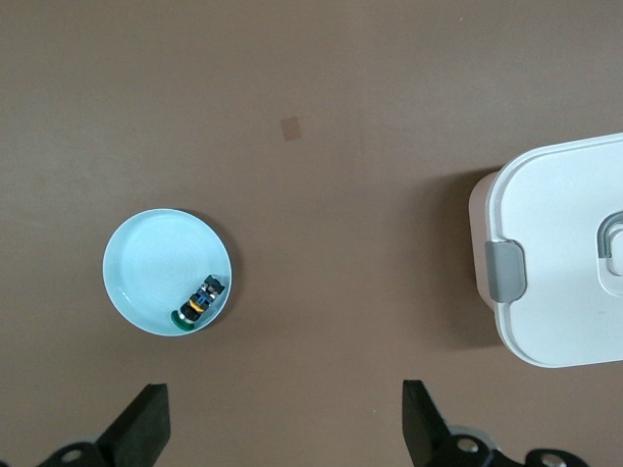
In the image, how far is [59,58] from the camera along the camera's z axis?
543mm

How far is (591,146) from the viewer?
38.1cm

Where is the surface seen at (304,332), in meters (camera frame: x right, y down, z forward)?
(-0.011, 0.147, 0.581)

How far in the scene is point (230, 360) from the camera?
1.939 ft

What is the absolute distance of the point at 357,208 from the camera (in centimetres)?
55.4

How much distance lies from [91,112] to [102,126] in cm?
2.4

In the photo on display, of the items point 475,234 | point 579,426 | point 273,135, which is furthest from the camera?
point 579,426

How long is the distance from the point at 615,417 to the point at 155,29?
2.831ft

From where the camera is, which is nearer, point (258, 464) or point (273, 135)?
point (273, 135)

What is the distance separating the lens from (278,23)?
20.72 inches

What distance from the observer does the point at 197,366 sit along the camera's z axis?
595mm

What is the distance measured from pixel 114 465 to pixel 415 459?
0.299 ft

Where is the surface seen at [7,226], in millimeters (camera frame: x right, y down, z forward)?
(-447, -10, 577)

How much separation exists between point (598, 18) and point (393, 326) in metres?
0.49

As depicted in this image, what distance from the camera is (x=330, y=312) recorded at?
575mm

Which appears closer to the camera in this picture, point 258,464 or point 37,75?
point 37,75

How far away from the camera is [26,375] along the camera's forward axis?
60.8cm

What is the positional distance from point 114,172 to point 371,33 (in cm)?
40.3

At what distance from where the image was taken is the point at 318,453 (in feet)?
1.99

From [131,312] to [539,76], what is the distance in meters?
0.66

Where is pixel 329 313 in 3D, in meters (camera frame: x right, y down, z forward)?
(0.027, 0.117, 0.576)

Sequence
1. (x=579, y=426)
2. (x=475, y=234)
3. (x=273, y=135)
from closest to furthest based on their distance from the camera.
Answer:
(x=475, y=234) → (x=273, y=135) → (x=579, y=426)

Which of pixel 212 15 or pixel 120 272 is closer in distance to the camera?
pixel 212 15
